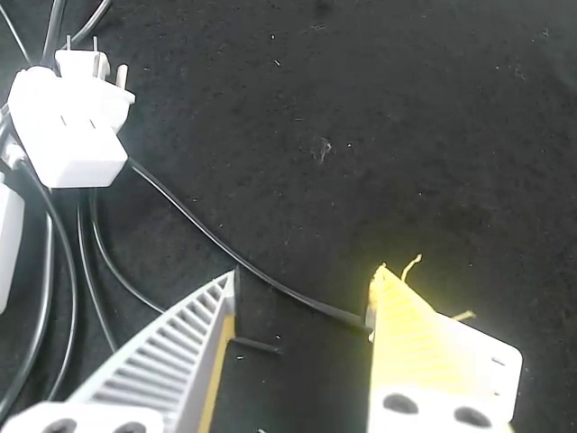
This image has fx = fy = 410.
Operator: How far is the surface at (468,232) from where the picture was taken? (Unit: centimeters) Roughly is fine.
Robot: 21 centimeters
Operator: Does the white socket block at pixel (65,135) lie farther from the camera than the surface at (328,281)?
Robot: no
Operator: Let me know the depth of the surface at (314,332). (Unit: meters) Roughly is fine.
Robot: 0.18 meters
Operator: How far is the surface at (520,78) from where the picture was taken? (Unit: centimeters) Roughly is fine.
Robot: 27 centimeters
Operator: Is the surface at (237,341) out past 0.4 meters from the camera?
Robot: no
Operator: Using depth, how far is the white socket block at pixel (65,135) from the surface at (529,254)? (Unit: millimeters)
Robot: 225 millimeters
